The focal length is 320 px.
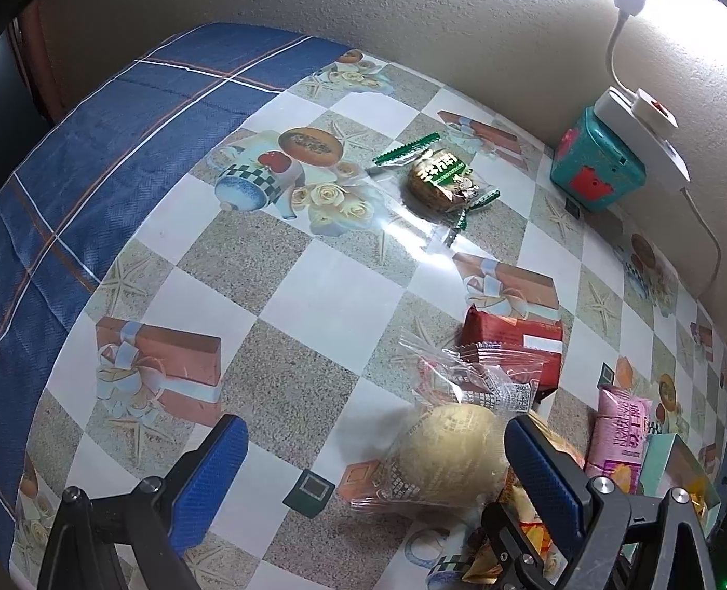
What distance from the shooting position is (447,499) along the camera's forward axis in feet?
0.414

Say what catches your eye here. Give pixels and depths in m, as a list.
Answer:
- table (292, 294): 0.183 m
- green-edged biscuit packet (442, 179): 0.213 m

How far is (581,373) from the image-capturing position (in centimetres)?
20.0

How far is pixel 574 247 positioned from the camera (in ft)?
0.813

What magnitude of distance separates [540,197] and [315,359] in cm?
25.1

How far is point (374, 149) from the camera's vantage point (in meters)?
0.239

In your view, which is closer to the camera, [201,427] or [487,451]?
[487,451]

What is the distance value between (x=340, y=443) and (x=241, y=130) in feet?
0.800

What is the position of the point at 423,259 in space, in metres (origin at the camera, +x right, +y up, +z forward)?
(0.040, 0.024, 0.208)

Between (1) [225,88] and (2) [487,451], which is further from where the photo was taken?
(1) [225,88]

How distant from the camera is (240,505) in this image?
134mm

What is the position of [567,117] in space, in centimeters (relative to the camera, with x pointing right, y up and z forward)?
(22.2, 20.7, 26.1)

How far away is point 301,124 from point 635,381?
0.377m

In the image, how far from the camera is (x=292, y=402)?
0.161m

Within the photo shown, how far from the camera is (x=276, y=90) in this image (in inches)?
9.93

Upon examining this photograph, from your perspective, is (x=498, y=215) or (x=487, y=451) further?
(x=498, y=215)

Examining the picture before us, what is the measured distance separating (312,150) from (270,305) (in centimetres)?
12.9

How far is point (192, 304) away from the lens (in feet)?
0.556
